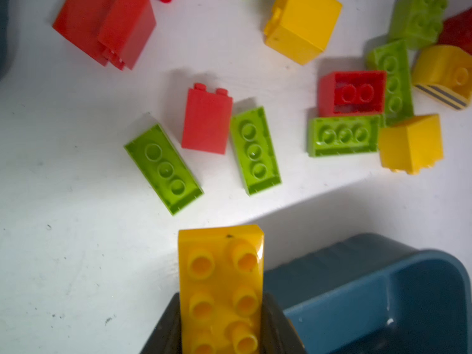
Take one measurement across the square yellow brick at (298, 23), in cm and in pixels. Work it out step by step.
True size ≈ 4.5 cm
Opposite edges: (272, 13), (330, 36)
Size in pixels = √((330 − 272)² + (36 − 13)²) = 62 px
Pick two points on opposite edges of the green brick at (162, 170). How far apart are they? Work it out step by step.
True size ≈ 3.1 cm
Opposite edges: (148, 180), (181, 158)
Size in pixels = √((181 − 148)² + (180 − 158)²) = 40 px
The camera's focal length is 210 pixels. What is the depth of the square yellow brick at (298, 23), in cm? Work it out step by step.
Depth = focal length × true size / size in pixels = 210 × 4.5 / 62 = 15.2 cm
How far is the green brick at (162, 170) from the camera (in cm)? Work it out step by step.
Depth = focal length × true size / size in pixels = 210 × 3.1 / 40 = 16.3 cm
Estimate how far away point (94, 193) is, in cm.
17.6
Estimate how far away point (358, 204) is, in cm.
21.7
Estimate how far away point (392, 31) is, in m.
0.19
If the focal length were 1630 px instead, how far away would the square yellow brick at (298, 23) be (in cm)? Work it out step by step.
Depth = focal length × true size / size in pixels = 1630 × 4.5 / 62 = 118.3 cm
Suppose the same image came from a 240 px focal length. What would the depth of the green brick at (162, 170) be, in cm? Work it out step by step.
Depth = focal length × true size / size in pixels = 240 × 3.1 / 40 = 18.6 cm
